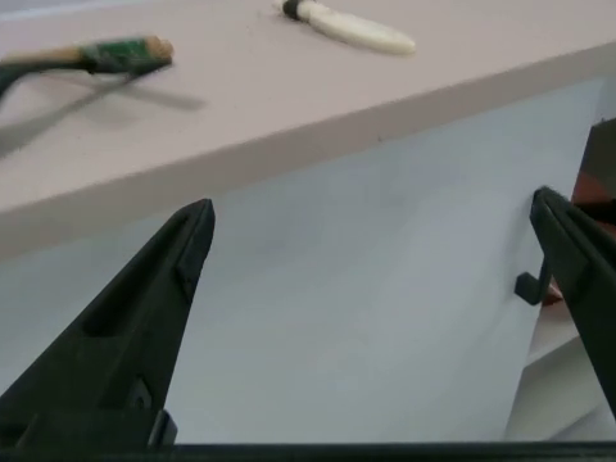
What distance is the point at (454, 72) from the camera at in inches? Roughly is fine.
8
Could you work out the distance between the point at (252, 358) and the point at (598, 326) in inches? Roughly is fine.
7
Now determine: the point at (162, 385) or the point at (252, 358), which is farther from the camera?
point at (252, 358)
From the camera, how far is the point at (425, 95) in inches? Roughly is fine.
8
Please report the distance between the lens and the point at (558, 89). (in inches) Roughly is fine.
9
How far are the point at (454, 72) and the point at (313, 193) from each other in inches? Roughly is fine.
4
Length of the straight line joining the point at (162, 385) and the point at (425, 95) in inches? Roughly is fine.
6
